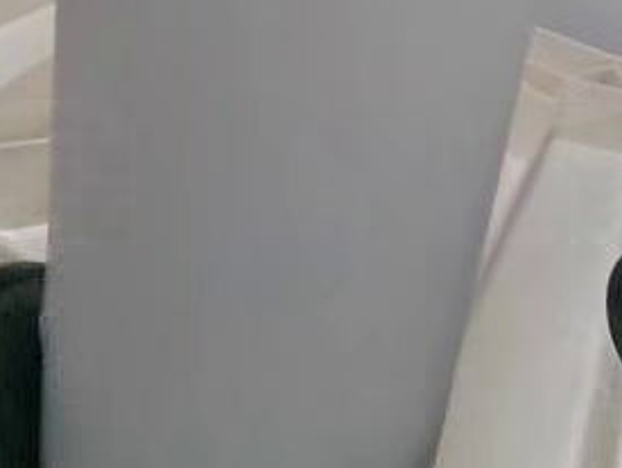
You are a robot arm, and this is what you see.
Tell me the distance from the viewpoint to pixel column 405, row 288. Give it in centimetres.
Estimated at 8 cm.
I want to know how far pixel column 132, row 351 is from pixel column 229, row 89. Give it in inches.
The distance is about 1 in.
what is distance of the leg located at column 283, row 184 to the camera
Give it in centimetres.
Roughly 7 cm.
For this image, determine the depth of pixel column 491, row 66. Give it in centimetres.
Approximately 7 cm.
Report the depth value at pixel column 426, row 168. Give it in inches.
Maybe 3 in.
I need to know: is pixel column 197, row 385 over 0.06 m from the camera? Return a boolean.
true
